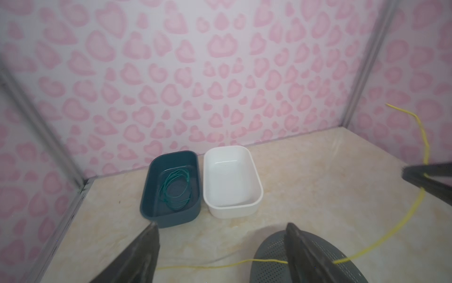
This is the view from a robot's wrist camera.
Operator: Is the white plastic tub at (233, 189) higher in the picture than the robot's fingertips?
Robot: yes
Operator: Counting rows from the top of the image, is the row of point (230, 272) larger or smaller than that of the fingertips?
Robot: larger
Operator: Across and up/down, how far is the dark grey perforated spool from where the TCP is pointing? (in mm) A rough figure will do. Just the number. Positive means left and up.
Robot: -87, -236
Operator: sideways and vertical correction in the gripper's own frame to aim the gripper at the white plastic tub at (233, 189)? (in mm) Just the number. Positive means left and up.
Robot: -47, -273
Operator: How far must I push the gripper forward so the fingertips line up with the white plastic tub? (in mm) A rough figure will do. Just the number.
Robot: 334
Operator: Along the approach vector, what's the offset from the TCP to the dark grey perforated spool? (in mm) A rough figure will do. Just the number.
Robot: 93
